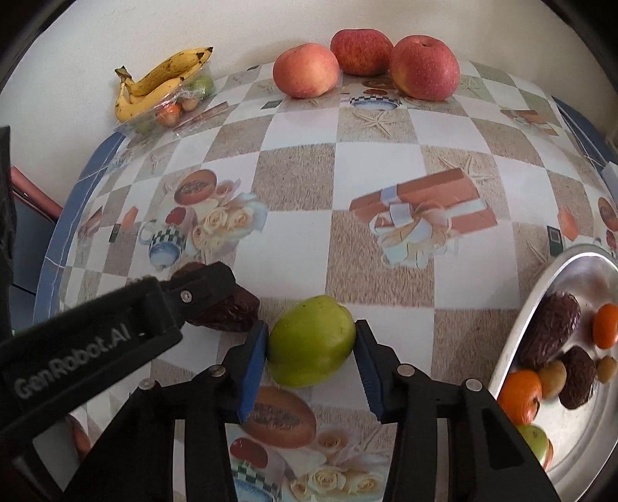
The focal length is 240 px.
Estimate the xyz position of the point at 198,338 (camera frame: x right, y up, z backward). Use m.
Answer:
(-0.076, -0.051, -0.146)

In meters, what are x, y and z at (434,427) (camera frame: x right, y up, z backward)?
(0.035, -0.045, -0.048)

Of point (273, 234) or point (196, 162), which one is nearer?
point (273, 234)

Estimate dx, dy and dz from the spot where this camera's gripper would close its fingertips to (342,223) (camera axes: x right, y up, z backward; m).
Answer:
(0.021, 0.063, -0.019)

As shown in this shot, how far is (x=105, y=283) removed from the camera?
0.631 feet

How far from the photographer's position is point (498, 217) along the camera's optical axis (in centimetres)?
12.1

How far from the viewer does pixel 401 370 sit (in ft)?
0.242

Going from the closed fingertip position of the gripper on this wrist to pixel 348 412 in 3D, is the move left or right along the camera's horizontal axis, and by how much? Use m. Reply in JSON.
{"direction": "right", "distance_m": 0.021}

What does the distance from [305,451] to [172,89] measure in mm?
417

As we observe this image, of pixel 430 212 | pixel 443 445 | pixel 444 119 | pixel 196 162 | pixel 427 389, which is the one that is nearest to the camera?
pixel 427 389

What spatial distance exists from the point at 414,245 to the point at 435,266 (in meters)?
0.018

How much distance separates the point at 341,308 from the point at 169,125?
0.357 metres

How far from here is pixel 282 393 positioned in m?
0.123

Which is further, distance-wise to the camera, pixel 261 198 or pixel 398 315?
pixel 261 198

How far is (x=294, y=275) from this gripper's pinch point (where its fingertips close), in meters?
0.036

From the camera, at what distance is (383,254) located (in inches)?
5.38

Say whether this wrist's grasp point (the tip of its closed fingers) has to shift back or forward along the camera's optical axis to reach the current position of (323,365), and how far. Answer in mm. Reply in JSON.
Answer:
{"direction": "back", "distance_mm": 33}

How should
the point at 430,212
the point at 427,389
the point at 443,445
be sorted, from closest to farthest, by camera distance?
the point at 427,389 < the point at 443,445 < the point at 430,212

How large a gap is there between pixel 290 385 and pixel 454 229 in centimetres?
13.2

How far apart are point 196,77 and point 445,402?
0.431m

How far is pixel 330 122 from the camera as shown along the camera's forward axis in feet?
0.592

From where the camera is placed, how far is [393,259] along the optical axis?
0.440ft

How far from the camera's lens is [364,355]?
0.297 ft

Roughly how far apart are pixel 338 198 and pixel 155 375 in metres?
0.192

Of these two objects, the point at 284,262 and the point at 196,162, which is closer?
the point at 284,262

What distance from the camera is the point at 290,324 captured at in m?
0.102

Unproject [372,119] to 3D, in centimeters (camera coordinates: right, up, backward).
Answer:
(5.6, 12.7, -17.2)
